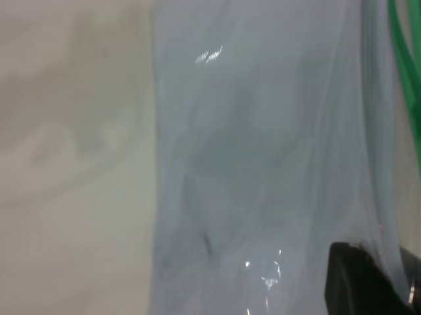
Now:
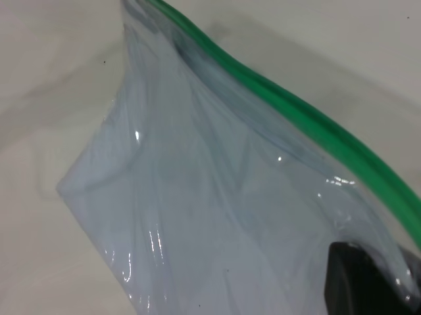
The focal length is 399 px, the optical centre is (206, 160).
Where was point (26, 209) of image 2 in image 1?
[46, 236]
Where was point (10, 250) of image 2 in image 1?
[35, 285]
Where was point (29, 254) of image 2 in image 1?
[56, 289]
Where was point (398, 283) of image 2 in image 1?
on the gripper
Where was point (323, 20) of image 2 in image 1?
out of view
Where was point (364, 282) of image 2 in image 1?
on the gripper
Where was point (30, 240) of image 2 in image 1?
[55, 272]
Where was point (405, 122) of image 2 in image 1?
out of view
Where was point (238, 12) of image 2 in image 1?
out of view
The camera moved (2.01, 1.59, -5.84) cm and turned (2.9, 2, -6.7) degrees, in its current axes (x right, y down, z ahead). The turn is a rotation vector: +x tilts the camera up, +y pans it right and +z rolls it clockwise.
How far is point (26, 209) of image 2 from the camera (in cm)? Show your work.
Same point in image 1: (46, 236)
Lens distortion: small
Corrected for the turn = (46, 236) rotated by (-2.9, -2, 6.7) degrees = (19, 238)
Shift in y = 238 - 209 = 29 px
Pixels from centre = 238 - 160 = 78 px
Depth = (focal length · move down - pixels from centre · move ahead) / shift = (399 · 1.59 - 78 · (-5.84)) / 29 = (634.41 - (-455.52)) / 29 = 1089.93 / 29 = 37.6 cm
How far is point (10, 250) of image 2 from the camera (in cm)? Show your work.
Same point in image 1: (35, 285)
Lens distortion: small
Corrected for the turn = (35, 285) rotated by (-2.9, -2, 6.7) degrees = (0, 287)
Shift in y = 287 - 250 = 37 px
Pixels from centre = 287 - 160 = 127 px
Depth = (focal length · move down - pixels from centre · move ahead) / shift = (399 · 1.59 - 127 · (-5.84)) / 37 = (634.41 - (-741.68)) / 37 = 1376.09 / 37 = 37.2 cm
